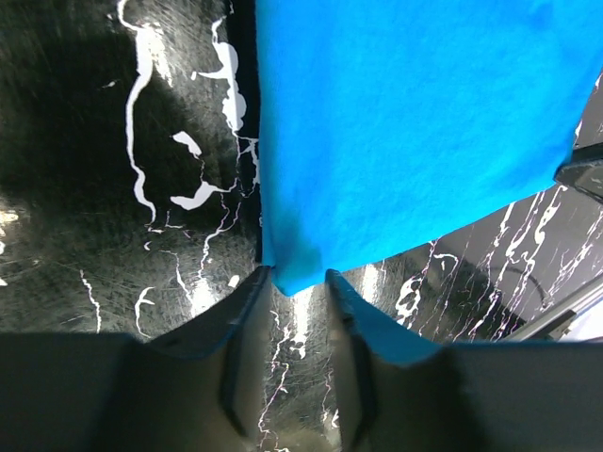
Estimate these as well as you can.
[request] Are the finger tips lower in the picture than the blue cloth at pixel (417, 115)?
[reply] yes
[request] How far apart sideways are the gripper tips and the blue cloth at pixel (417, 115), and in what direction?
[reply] right: 4.9 centimetres
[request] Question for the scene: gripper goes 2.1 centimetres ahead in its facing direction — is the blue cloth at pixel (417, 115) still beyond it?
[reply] yes
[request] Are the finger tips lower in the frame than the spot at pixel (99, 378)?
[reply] no
